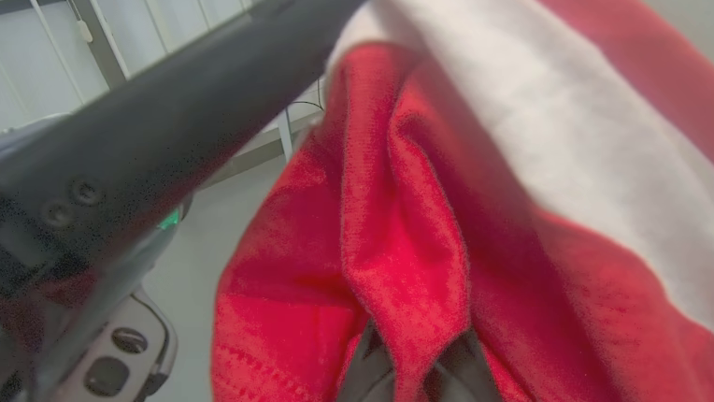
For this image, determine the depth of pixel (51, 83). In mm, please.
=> The camera is 1646 millimeters from pixel (51, 83).
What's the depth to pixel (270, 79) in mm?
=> The camera is 84 millimeters from pixel (270, 79).
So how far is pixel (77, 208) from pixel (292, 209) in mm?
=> Best guess: 36 millimeters.
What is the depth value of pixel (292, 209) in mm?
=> Close to 97 millimeters.
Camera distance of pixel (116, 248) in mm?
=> The depth is 85 millimeters.
